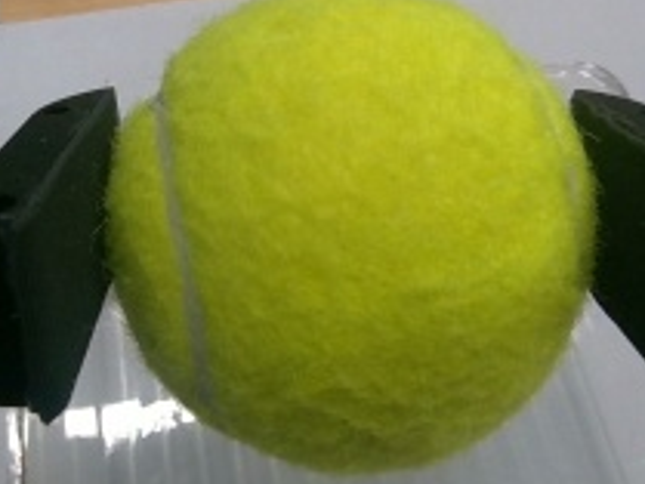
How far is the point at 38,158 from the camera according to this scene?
0.265ft

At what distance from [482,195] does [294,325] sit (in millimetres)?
21

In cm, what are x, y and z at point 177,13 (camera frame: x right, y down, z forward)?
(-6.1, -9.6, 27.4)

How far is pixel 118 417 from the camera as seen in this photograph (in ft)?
0.666

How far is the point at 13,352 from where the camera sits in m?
0.075

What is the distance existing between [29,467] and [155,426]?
0.037 metres

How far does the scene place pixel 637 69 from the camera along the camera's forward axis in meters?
0.276

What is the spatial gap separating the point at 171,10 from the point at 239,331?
241mm

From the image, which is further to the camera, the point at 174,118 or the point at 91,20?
the point at 91,20

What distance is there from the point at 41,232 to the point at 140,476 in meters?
0.142

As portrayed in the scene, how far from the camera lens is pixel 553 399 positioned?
0.215m

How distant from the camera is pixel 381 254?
61 mm

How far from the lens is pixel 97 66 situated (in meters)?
0.259

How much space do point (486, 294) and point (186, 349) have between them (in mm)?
31

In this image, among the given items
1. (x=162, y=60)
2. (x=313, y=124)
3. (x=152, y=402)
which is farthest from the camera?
(x=162, y=60)

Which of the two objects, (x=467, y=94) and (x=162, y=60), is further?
(x=162, y=60)

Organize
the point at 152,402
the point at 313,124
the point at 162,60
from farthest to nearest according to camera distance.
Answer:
the point at 162,60, the point at 152,402, the point at 313,124

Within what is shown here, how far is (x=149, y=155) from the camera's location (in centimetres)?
7.0

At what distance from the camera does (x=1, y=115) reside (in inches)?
9.65

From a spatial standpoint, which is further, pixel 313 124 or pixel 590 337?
pixel 590 337

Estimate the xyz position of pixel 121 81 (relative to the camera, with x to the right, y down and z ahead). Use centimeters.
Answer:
(-7.9, -6.3, 25.7)

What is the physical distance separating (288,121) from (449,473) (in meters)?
0.167

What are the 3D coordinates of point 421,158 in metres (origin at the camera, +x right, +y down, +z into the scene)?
(0.009, -0.008, 0.062)
